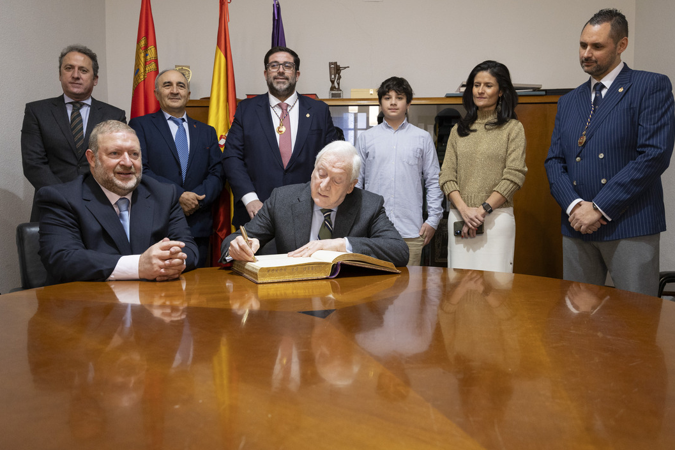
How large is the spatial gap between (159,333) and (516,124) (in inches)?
99.5

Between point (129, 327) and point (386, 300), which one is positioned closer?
point (129, 327)

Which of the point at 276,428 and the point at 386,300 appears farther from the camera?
the point at 386,300

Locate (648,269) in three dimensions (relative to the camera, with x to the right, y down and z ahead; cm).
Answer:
(138, 20, 236)

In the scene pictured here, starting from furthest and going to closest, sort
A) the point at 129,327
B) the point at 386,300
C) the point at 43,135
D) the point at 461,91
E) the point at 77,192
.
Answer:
the point at 461,91 > the point at 43,135 > the point at 77,192 > the point at 386,300 > the point at 129,327

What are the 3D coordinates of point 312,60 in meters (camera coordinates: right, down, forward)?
(-0.23, -1.49, 4.78)

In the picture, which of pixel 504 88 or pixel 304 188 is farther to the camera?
pixel 504 88

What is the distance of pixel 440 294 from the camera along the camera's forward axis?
141 centimetres

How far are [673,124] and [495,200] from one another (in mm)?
886

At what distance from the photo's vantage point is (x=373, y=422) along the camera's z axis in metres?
0.64

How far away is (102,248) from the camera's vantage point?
184 centimetres

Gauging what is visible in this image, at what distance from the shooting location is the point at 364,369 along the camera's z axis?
821 mm

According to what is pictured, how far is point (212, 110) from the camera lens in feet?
13.0

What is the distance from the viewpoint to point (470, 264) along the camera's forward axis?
296 centimetres

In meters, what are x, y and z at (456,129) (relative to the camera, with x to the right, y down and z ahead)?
(0.70, -0.56, 3.12)

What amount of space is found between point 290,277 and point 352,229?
55cm

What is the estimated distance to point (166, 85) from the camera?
3.27 meters

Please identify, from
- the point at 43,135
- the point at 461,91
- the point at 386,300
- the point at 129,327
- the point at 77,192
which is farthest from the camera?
the point at 461,91

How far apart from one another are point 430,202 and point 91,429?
278cm

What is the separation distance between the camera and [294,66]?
3236 mm

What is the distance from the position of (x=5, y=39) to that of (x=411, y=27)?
10.4 ft

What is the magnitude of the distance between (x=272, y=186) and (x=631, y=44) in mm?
3530

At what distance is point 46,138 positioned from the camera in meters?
2.99
